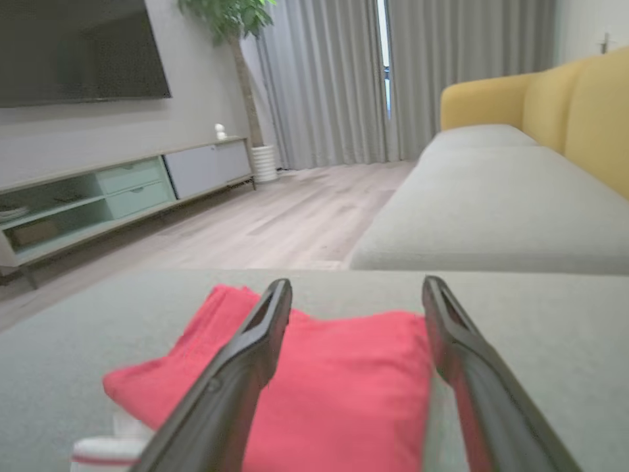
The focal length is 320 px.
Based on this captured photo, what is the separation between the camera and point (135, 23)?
2.432 m

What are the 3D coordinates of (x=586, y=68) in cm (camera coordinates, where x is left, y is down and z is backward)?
(-97.1, -60.6, -107.2)

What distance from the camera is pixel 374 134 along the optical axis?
142.07 inches

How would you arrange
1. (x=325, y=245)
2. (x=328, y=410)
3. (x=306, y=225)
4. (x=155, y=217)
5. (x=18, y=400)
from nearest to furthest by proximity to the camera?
(x=328, y=410)
(x=18, y=400)
(x=325, y=245)
(x=306, y=225)
(x=155, y=217)

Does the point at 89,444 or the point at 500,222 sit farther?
the point at 500,222

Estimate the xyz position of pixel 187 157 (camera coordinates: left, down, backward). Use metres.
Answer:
(0.909, -0.564, -2.495)

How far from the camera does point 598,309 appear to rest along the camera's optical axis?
0.261 metres

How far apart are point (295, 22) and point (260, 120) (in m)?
1.050

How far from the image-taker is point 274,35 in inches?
145.74

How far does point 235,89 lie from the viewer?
3.496 m

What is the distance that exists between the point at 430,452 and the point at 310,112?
13.046ft

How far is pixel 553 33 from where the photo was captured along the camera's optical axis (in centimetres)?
264.1

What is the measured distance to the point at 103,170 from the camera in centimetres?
196.0

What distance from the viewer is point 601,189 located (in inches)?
25.02

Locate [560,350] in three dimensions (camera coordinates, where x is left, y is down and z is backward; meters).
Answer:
(-0.190, 0.088, -0.222)

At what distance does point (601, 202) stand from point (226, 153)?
2.716 m

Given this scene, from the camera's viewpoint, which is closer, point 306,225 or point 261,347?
point 261,347

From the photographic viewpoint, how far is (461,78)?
306.1 centimetres

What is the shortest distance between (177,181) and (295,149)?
1925mm

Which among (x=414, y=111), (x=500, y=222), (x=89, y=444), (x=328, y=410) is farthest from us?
(x=414, y=111)

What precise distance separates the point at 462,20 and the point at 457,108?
44.85 inches

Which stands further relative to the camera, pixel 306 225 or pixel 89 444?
pixel 306 225

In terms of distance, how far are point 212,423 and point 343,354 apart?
0.158m
